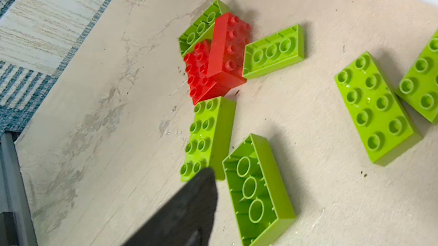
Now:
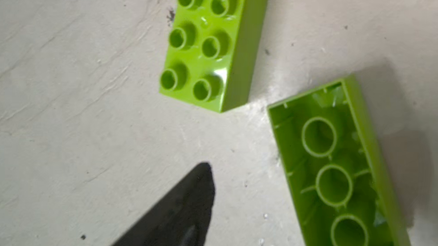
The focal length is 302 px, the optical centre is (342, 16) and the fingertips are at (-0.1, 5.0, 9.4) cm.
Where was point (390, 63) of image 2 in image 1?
[284, 128]
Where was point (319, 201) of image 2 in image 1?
[243, 198]
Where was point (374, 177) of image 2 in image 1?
[265, 178]
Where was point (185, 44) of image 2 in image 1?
[191, 149]
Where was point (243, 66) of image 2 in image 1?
[218, 152]
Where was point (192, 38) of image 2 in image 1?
[195, 146]
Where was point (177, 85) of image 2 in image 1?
[187, 170]
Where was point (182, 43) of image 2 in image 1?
[190, 148]
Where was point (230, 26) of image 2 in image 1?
[210, 133]
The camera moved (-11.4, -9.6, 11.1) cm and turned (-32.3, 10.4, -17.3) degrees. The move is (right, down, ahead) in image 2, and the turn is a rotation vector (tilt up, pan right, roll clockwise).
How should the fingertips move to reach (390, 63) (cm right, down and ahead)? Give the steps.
In image 1: (284, 128)
Lens distortion: small
Without the rotation = (284, 128) rotated by (32.3, -10.4, 17.3) degrees = (220, -76)
Disparity in x = 220 - 390 = -170 px
Pixels from centre = 220 - 342 = -122 px
Depth = (focal length × move right - pixels from centre × move ahead) / disparity = (302 × (-11.4) - (-122) × 11.1) / (-170) = (-3442.8 - (-1354.2)) / (-170) = -2088.6 / (-170) = 12.3 cm
Right of the camera = (x - centre x) × depth / focal length = (390 - 342) × 12.3 / 302 = 2.0 cm
Down from the camera = (y - centre y) × depth / focal length = (63 - 16) × 12.3 / 302 = 1.9 cm
Offset = (right, down, depth) - fingertips = (2.0, 1.9, 12.3) - (-0.1, 5.0, 9.4) = (2.1, -3.1, 2.9) cm
Between the fingers? no
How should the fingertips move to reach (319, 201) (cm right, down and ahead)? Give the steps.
In image 1: (243, 198)
Lens distortion: small
Without the rotation = (243, 198) rotated by (32.3, -10.4, 17.3) degrees = (171, -25)
Disparity in y = -25 - 201 = -226 px
Pixels from centre = -25 - 16 = -41 px
Depth = (focal length × move down - pixels from centre × move ahead) / disparity = (302 × (-9.6) - (-41) × 11.1) / (-226) = (-2899.2 - (-455.1)) / (-226) = -2444.1 / (-226) = 10.8 cm
Right of the camera ≈ -0.8 cm
Down from the camera ≈ 6.2 cm
Offset = (right, down, depth) - fingertips = (-0.8, 6.2, 10.8) - (-0.1, 5.0, 9.4) = (-0.7, 1.2, 1.4) cm
Between the fingers? maybe
